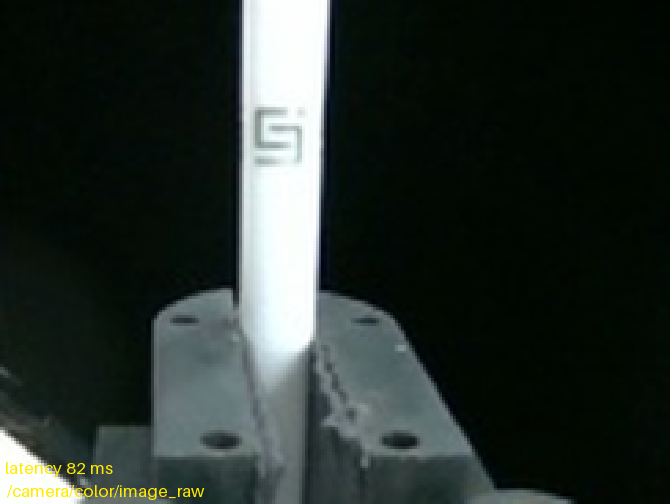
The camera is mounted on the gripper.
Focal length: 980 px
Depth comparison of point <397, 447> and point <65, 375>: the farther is point <65, 375>.
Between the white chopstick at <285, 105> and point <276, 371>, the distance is 3 cm.
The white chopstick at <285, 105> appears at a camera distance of 9 cm.
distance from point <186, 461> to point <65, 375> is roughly 139 cm
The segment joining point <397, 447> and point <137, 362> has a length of 129 cm.
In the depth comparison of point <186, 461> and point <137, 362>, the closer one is point <186, 461>.
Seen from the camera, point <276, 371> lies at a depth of 10 cm.
